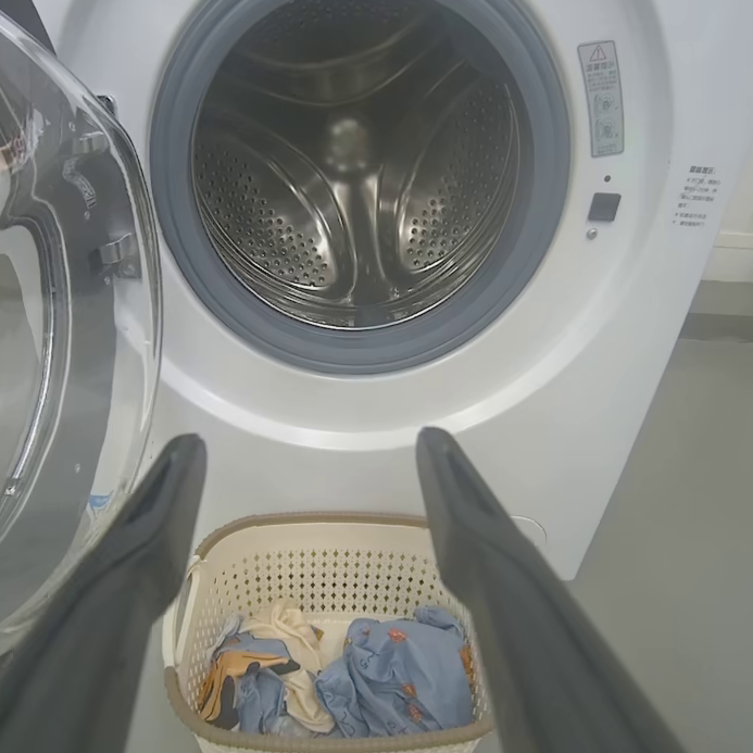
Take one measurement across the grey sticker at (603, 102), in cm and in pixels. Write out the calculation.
Actual size ≈ 8.1 cm
Edges: (596, 43), (611, 155)
Apparent size = √((611 - 596)² + (155 - 43)²) = 113 px
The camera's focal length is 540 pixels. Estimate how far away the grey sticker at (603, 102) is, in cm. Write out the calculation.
Distance from the camera = focal length · actual size / apparent size = 540 · 8.1 / 113 = 38.7 cm
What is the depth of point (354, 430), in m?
0.541
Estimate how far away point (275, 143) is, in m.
0.440
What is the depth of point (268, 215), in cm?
47.0
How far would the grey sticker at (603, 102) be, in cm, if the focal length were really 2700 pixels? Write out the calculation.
Distance from the camera = focal length · actual size / apparent size = 2700 · 8.1 / 113 = 193.5 cm
